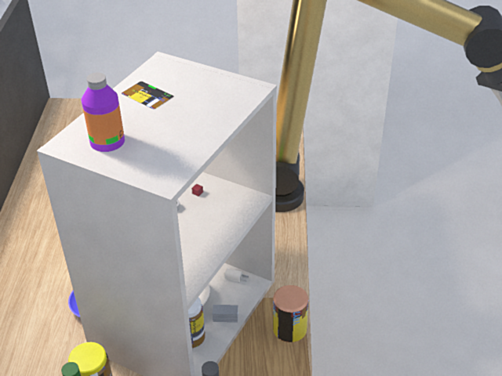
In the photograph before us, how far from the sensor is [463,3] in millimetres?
4349

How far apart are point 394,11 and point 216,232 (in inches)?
23.23

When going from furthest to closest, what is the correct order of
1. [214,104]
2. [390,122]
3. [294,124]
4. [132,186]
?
[390,122], [294,124], [214,104], [132,186]

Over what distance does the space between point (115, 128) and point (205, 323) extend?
1.916 ft

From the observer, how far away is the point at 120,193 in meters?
1.18

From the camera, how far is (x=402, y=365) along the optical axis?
7.964 ft

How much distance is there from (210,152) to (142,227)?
6.59 inches

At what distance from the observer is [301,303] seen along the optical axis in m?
1.53

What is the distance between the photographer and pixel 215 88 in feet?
4.46

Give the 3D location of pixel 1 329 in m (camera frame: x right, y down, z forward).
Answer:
(-0.553, 0.314, 1.626)

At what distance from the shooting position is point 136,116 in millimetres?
1295

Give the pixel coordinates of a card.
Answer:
[147,95]

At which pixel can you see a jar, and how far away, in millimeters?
[91, 359], 1398 millimeters

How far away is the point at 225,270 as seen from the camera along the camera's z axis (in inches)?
67.01

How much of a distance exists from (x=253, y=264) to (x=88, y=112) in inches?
25.99

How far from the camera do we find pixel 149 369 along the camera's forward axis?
1.50 m

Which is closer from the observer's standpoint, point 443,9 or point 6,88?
point 443,9

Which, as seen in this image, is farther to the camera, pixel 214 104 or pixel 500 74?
pixel 500 74

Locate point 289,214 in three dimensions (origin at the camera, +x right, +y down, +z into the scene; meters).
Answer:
(0.100, 0.068, 1.896)
